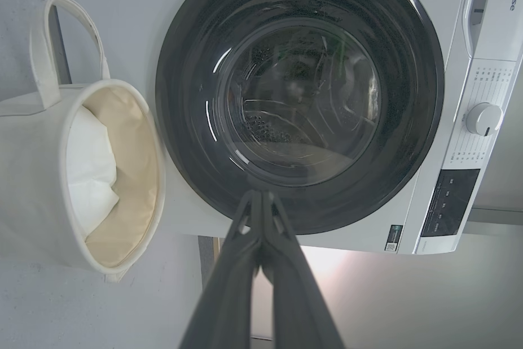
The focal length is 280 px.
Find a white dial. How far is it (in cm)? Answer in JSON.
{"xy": [484, 119], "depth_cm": 44.0}
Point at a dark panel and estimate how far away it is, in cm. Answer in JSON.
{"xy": [450, 202], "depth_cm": 51.8}
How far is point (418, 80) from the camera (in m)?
0.421
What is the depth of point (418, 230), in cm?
54.4
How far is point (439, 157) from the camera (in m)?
0.484
